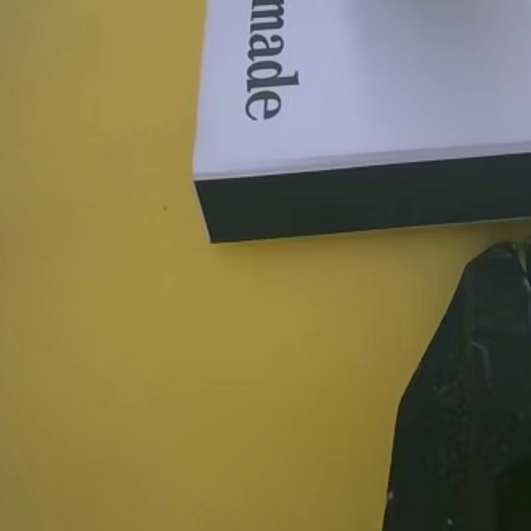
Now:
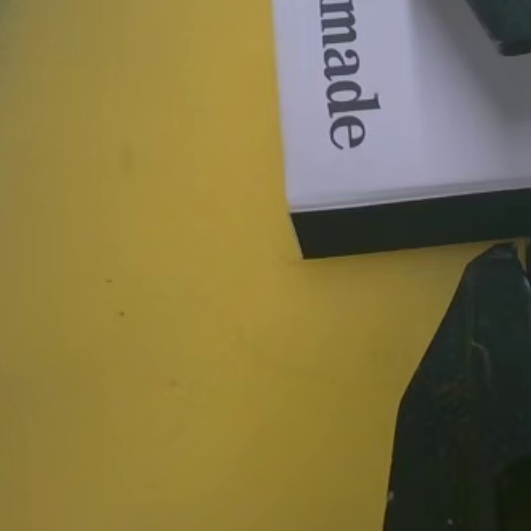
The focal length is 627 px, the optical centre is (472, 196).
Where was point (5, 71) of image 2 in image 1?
out of view
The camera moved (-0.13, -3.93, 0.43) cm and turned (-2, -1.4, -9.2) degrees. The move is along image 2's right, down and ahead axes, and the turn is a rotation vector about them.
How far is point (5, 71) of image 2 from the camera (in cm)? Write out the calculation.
Same point in image 1: out of view, so can't triangulate
Estimated depth ≈ 11.5 cm
